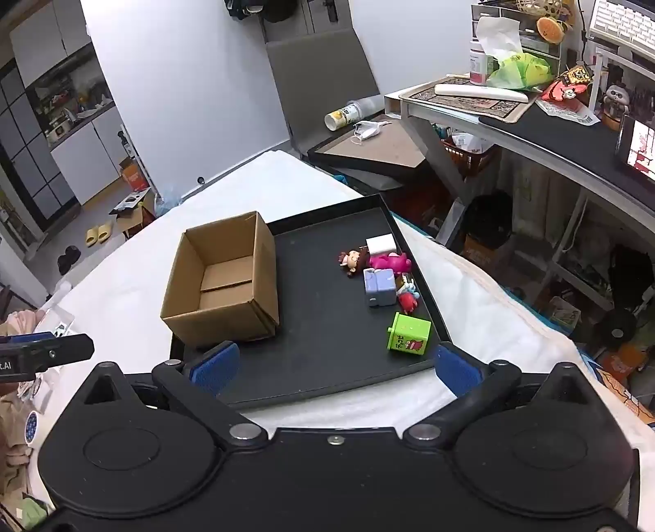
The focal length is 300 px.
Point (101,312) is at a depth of 566 millimeters.
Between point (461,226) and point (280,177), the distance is 535 millimeters.
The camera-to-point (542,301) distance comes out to 755 millimeters.
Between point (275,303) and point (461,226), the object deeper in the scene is point (461,226).
